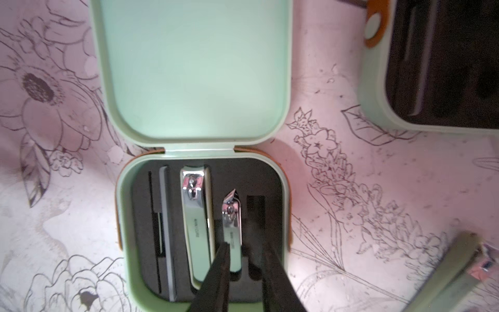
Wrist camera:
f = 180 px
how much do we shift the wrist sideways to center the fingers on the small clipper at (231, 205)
left 0.010 m

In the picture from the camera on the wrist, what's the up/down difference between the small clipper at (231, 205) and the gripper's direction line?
up 0.008 m

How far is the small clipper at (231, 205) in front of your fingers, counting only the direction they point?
0.025 m

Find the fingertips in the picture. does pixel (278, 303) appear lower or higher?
lower

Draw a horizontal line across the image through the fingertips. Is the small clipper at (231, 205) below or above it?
above

